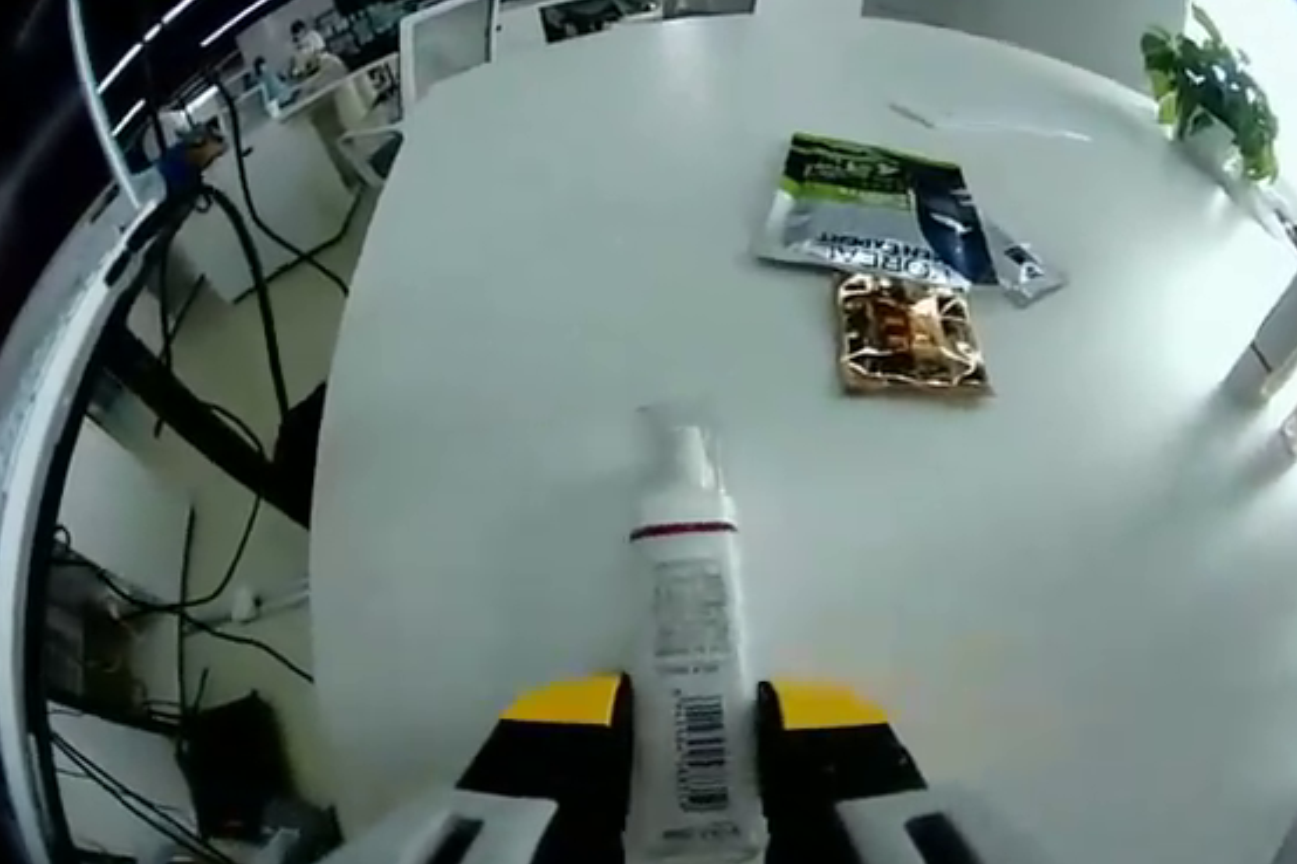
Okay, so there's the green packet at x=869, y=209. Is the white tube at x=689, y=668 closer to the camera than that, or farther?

closer

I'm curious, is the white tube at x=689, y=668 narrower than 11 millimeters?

no

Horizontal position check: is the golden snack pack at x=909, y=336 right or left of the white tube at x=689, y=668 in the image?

right

